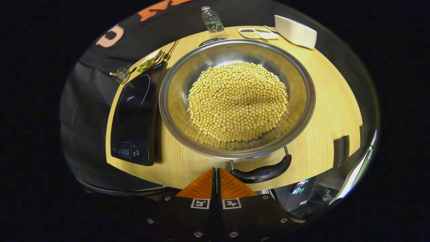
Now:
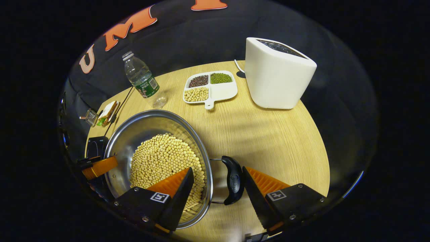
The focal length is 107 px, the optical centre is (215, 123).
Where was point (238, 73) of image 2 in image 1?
[271, 31]
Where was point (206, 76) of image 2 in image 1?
[251, 29]
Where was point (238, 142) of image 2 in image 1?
hidden
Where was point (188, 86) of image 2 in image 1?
[242, 31]
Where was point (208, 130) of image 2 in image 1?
hidden
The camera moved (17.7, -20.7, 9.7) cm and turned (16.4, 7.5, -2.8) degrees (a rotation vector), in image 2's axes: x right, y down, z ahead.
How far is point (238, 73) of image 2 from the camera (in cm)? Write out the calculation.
Match in image 1: (271, 31)
Lens distortion: too large to triangulate
Depth ≈ 34.8 cm
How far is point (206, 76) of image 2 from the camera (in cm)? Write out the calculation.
Match in image 1: (251, 29)
Lens distortion: too large to triangulate
Depth ≈ 34.4 cm
